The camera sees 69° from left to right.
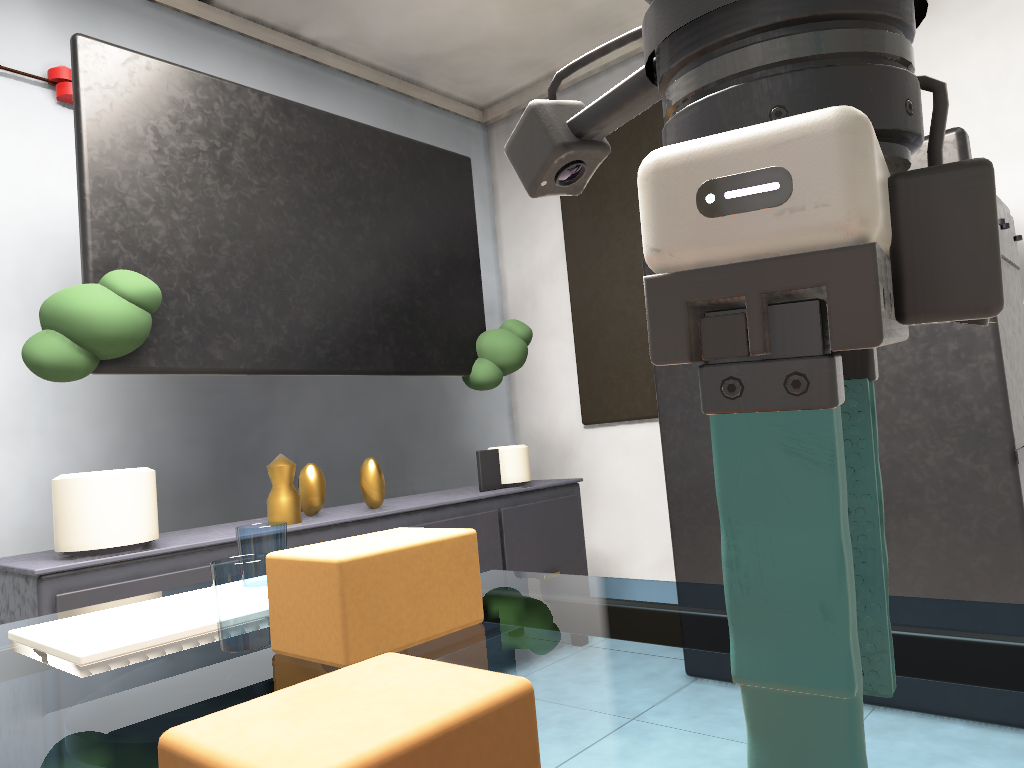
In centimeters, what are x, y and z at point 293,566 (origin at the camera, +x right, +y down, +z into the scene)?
(-21.0, 17.5, 71.5)

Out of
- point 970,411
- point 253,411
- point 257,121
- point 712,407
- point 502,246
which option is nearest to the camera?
point 712,407

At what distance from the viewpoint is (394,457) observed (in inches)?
141.79

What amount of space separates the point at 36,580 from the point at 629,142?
3.091 metres

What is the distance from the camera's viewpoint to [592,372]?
3864 millimetres

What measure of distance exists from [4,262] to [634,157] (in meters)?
2.696

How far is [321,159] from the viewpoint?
259.5cm

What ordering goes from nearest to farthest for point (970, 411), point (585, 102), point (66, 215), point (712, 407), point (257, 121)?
point (712, 407) → point (970, 411) → point (257, 121) → point (66, 215) → point (585, 102)

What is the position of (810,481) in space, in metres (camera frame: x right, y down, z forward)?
(0.061, 0.020, 0.152)

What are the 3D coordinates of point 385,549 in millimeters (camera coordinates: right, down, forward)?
(-120, 158, 708)

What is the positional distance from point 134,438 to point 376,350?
0.947 m

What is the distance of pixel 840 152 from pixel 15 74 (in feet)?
10.412

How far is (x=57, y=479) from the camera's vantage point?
1.859 m

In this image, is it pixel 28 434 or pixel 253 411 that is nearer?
pixel 28 434

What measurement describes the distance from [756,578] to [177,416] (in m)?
2.996

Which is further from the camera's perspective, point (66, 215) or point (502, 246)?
point (502, 246)

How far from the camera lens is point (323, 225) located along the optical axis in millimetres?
2569

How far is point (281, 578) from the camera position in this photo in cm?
72.9

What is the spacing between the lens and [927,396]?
2167 mm

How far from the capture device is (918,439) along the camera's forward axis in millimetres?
2183

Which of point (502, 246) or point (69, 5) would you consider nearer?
point (69, 5)

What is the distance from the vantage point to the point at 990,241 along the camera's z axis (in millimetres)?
164

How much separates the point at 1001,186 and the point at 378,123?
9.018ft
